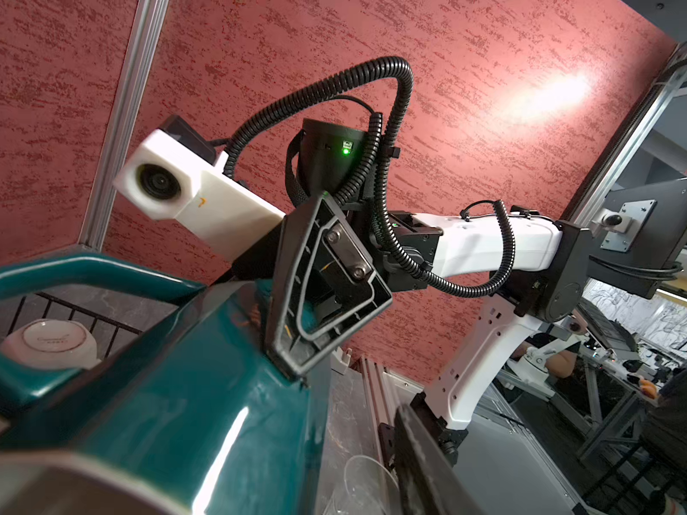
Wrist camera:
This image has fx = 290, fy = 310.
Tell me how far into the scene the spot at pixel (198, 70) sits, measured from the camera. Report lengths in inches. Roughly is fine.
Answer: Roughly 24 inches.
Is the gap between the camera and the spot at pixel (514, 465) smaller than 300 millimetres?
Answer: nope
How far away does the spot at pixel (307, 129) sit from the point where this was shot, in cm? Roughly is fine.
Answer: Estimated at 22 centimetres.
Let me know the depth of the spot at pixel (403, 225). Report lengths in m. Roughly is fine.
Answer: It's roughly 0.27 metres from the lens.
